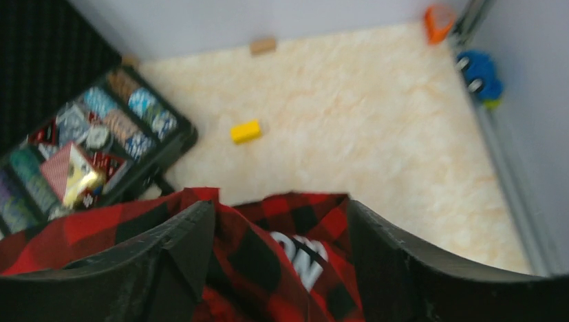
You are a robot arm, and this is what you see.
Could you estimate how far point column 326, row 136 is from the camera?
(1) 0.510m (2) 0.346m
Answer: (1) 0.510m
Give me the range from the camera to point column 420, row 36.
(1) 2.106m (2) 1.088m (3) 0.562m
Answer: (3) 0.562m
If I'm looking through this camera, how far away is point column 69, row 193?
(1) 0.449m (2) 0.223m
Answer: (1) 0.449m
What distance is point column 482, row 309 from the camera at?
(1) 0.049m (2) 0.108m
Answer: (1) 0.049m
